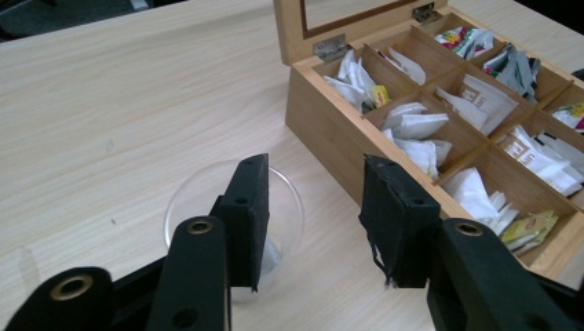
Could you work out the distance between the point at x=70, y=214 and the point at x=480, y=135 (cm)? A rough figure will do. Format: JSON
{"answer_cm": 33}

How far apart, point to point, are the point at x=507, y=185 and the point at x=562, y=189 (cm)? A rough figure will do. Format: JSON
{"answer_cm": 6}

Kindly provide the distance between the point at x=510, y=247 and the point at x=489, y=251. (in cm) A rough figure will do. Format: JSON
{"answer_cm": 18}

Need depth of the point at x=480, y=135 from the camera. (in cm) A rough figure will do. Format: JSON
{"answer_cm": 23}

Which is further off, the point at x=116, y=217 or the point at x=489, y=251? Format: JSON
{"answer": "point at x=116, y=217"}

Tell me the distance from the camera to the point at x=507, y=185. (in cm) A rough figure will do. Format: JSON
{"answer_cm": 23}

